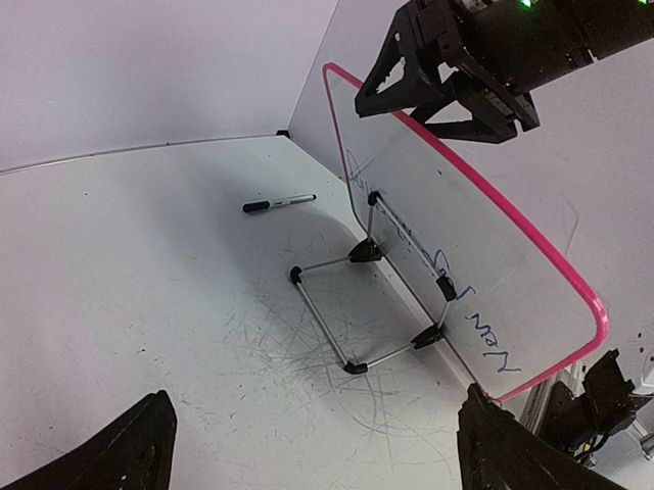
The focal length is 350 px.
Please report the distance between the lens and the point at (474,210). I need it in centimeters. About 22.4cm.
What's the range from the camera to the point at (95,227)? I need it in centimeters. About 37.6cm.
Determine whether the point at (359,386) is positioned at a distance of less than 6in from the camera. No.
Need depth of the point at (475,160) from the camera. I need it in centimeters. About 54.2cm.
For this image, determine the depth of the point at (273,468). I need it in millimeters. About 251mm.
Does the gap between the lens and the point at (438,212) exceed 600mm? No.
